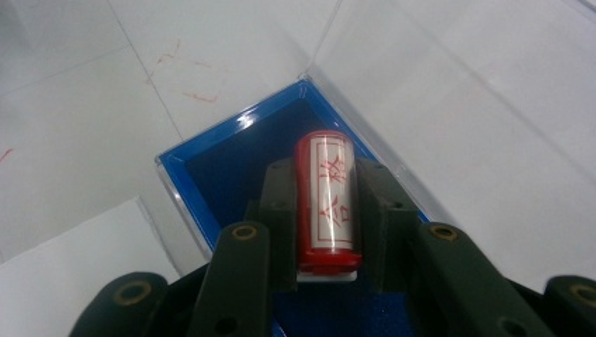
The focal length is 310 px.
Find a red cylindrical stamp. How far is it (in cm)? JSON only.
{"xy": [329, 257], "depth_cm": 7.9}
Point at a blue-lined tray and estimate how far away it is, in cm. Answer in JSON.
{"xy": [214, 167], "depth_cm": 13.8}
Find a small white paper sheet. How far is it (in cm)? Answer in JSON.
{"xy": [55, 277], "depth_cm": 13.1}
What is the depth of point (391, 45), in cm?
19.2
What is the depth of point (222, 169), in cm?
13.8
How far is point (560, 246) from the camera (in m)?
0.145
